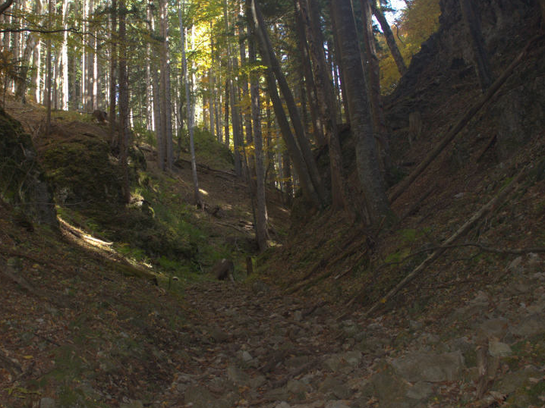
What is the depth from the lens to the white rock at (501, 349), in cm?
394.7
